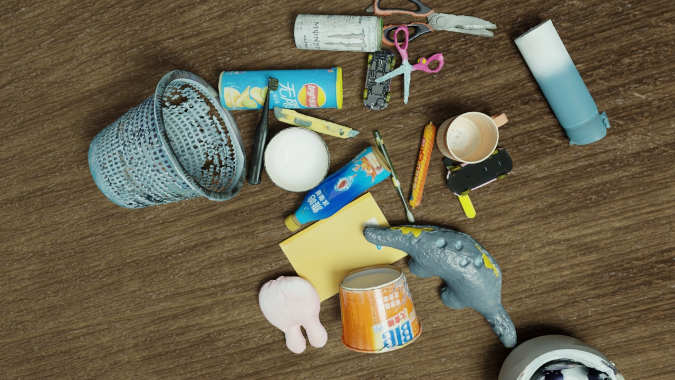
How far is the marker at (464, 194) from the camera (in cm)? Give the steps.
Edge pixels: (447, 158), (470, 218)
Actual span parallel to the image plane ~ 12.0 cm
Apparent span = sqrt((470 - 447)**2 + (218 - 158)**2) = 64 px
Focal length ~ 480 px
Depth = focal length * actual span / apparent span = 480 * 12.0 / 64 = 90.0 cm
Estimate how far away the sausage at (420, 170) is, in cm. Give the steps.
Edge pixels: (431, 122), (414, 208)
Actual span parallel to the image plane ~ 16.1 cm
Apparent span = sqrt((431 - 414)**2 + (208 - 122)**2) = 88 px
Depth = focal length * actual span / apparent span = 480 * 16.1 / 88 = 87.8 cm
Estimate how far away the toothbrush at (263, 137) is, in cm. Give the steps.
Edge pixels: (272, 77), (253, 185)
Actual span parallel to the image plane ~ 19.3 cm
Apparent span = sqrt((272 - 253)**2 + (185 - 77)**2) = 110 px
Depth = focal length * actual span / apparent span = 480 * 19.3 / 110 = 84.2 cm
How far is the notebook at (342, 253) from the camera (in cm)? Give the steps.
Edge pixels: (298, 275), (388, 223)
Actual span parallel to the image plane ~ 20.1 cm
Apparent span = sqrt((388 - 298)**2 + (275 - 223)**2) = 104 px
Depth = focal length * actual span / apparent span = 480 * 20.1 / 104 = 92.8 cm
